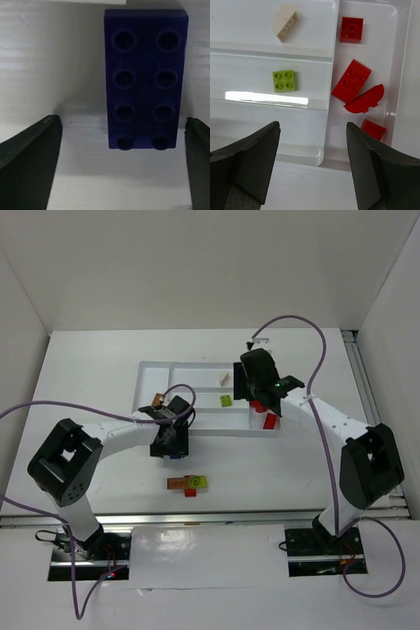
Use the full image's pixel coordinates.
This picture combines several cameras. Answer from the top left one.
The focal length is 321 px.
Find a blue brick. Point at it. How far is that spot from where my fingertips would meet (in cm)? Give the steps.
Where the fingertips would meet: at (118, 124), depth: about 14.9 cm
Blue brick: at (146, 79), depth: about 12.9 cm
Forward = object depth - fingertip depth = 12.9 - 14.9 = -2.0 cm
Right of the fingertips: about 1.2 cm
Down from the fingertips: about -2.0 cm
Distance = sqrt(forward^2 + right^2 + down^2) = sqrt((-2.0)^2 + 1.2^2 + (-2.0)^2) = 3.1 cm
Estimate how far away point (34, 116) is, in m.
0.149
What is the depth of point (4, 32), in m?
0.127
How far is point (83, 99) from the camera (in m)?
0.144
